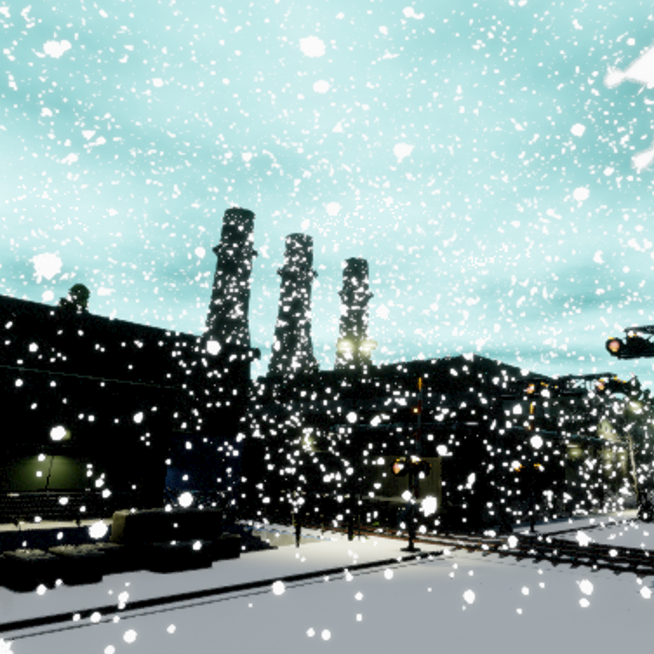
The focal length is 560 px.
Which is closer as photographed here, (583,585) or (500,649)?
(583,585)

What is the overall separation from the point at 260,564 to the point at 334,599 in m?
4.88

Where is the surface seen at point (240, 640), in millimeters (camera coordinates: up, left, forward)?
(-7060, 1896, 13883)

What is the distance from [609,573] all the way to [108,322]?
1032 inches

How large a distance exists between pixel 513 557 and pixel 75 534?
1773cm

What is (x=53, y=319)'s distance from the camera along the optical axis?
1136 inches

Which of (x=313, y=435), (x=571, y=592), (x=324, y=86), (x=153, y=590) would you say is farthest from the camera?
(x=313, y=435)

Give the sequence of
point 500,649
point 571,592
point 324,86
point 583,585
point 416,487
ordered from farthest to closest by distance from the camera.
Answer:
point 416,487 → point 571,592 → point 500,649 → point 583,585 → point 324,86

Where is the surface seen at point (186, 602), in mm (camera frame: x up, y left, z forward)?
(-7601, 3851, 17018)

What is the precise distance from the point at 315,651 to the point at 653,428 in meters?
68.3

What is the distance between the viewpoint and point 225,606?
671 inches

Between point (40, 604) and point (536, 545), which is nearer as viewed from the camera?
point (40, 604)

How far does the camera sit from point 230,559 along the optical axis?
23.0 m

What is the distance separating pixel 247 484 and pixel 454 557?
72.2 feet

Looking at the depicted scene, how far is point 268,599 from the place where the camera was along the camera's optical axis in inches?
706

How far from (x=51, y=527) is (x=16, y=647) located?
22.0ft

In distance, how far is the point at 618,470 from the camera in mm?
56647

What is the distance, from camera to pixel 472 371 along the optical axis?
126 feet

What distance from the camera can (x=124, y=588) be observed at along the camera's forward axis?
58.1ft

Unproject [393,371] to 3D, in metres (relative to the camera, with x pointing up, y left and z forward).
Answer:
(-3.13, -5.29, 43.07)

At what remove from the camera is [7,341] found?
27098 millimetres

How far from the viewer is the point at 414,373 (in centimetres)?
4167

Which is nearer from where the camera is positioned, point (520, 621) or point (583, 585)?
point (583, 585)
